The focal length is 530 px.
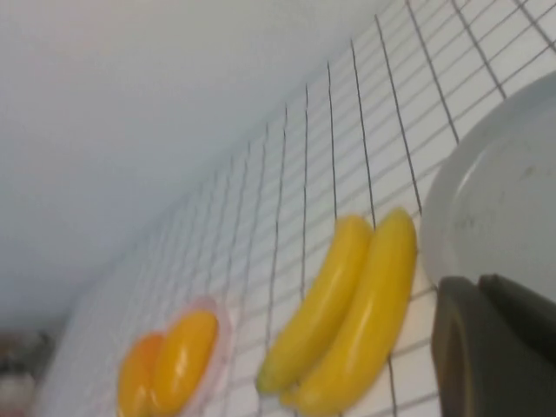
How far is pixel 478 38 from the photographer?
520mm

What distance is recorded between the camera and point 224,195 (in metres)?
0.830

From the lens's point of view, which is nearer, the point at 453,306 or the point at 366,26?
the point at 453,306

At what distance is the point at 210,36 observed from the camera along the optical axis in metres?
0.766

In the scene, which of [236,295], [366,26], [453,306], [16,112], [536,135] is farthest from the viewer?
[16,112]

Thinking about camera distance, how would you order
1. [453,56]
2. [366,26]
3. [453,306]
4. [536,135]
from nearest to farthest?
[453,306]
[536,135]
[453,56]
[366,26]

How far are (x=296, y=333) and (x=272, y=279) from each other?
0.496 feet

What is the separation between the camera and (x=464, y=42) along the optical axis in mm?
537

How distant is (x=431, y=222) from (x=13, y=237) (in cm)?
90.1

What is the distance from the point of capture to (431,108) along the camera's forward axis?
517 millimetres

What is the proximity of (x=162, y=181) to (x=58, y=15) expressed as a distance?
318 mm

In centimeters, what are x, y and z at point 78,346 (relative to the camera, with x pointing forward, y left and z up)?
(96.9, 36.0, -23.1)

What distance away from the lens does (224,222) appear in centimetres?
76.5

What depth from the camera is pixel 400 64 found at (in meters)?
0.617

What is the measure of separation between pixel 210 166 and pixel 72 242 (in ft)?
1.141

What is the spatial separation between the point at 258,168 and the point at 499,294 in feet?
2.257

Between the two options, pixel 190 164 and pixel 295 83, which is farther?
pixel 190 164

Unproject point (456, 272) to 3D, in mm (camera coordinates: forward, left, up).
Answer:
(371, -126, -37)

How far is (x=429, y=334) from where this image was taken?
1.195 feet

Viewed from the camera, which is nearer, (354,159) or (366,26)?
(354,159)

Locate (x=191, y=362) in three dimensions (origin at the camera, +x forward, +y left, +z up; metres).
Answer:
(0.528, 0.085, -0.143)

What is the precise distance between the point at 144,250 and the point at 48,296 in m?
0.337

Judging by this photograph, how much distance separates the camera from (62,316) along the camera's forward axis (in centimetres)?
120.9
